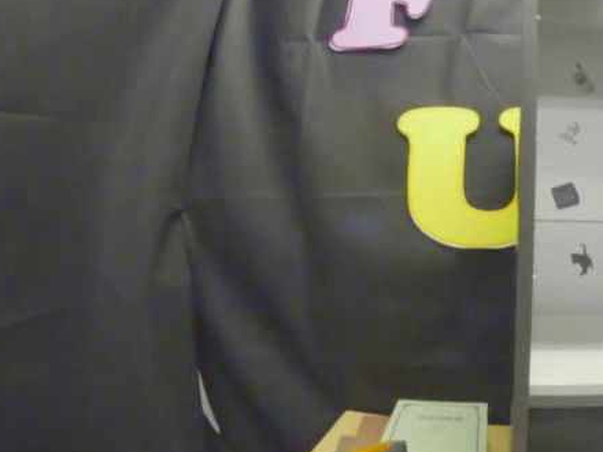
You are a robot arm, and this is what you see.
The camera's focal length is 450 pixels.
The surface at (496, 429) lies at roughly seventy-eight centimetres from the camera.
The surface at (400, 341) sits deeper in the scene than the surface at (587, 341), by forty-four centimetres.
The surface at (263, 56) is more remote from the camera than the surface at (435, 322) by nineteen centimetres.
